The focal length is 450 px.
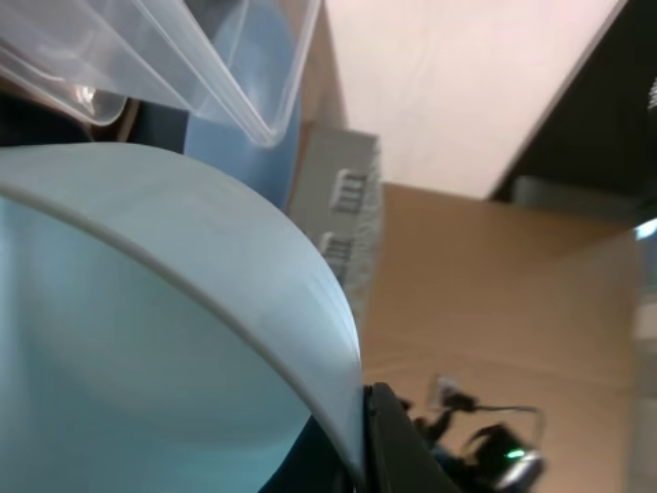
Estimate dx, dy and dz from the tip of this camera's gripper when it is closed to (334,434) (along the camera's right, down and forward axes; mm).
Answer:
(-4, -7, -32)

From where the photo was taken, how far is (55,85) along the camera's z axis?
0.676 feet

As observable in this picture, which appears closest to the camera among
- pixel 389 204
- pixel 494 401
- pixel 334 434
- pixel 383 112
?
pixel 334 434

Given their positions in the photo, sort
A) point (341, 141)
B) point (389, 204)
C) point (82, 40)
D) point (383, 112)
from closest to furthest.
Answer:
point (82, 40), point (341, 141), point (383, 112), point (389, 204)

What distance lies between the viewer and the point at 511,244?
1128mm

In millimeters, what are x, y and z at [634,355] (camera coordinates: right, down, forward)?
(751, 267, 1040)

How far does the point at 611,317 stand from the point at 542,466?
72.1cm

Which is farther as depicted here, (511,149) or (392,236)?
(392,236)

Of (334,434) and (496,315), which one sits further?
(496,315)

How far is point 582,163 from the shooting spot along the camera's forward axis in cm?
91.4

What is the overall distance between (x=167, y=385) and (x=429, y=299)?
3.449 ft

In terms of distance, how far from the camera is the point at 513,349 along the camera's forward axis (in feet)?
3.55

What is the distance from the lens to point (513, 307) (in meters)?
1.10

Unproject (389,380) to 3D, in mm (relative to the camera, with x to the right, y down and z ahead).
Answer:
(155, 337, 1114)

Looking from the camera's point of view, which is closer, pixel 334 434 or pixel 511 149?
pixel 334 434

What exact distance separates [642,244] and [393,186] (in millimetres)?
655

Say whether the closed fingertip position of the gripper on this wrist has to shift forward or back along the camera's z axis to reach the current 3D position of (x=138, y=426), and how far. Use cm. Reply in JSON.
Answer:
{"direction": "forward", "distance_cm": 3.9}

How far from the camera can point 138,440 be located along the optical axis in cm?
13.2

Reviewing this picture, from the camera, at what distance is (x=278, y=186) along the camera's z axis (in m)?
0.42

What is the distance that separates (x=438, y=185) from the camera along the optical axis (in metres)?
1.12

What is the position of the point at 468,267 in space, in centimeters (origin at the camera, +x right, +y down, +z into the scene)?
(36.5, 5.5, 113.5)

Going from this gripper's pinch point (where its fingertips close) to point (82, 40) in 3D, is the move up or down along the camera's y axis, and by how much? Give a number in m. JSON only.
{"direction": "up", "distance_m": 0.120}

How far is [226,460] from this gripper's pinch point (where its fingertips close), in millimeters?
57

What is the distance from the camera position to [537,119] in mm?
756

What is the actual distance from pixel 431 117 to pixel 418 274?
46.7 cm

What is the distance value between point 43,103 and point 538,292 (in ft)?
3.70

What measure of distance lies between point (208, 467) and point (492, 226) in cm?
112.2
